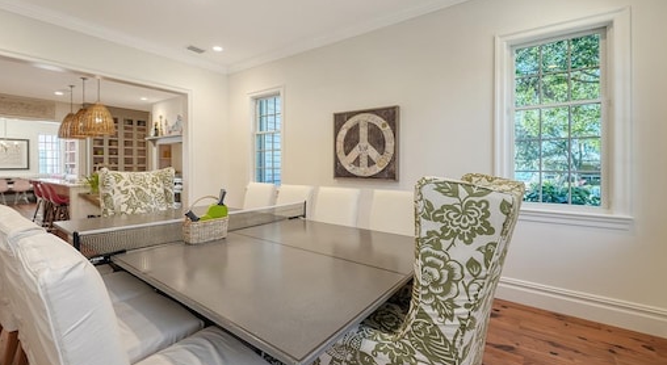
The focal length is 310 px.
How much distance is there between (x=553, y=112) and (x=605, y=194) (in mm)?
746

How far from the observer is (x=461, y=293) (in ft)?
3.34

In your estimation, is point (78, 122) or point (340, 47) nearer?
point (340, 47)

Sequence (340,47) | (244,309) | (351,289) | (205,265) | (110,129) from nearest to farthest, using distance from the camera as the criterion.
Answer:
(244,309), (351,289), (205,265), (340,47), (110,129)

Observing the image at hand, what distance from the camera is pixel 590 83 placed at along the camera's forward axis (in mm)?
2599

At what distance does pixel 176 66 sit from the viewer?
424cm

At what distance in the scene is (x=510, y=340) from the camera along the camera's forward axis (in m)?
2.25

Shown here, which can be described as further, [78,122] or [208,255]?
[78,122]

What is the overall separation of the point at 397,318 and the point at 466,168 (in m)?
1.92

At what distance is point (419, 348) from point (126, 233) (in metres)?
1.58

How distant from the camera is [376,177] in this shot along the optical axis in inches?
138

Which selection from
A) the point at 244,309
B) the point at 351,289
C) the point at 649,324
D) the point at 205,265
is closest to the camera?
the point at 244,309

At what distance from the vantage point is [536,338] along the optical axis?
2.30 meters

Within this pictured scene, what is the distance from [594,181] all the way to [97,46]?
512 cm

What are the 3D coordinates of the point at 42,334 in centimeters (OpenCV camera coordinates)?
(-67, 35, 69)

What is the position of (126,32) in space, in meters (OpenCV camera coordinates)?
(-2.48, -1.80, 3.54)

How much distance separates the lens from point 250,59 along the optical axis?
4582 millimetres

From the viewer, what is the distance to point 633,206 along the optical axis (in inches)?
95.0

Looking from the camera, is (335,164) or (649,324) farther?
(335,164)

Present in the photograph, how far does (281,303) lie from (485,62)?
9.20 ft

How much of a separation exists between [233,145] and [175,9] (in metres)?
2.24

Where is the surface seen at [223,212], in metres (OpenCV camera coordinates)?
(-0.70, 0.18, 1.94)

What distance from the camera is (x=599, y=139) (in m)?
2.58
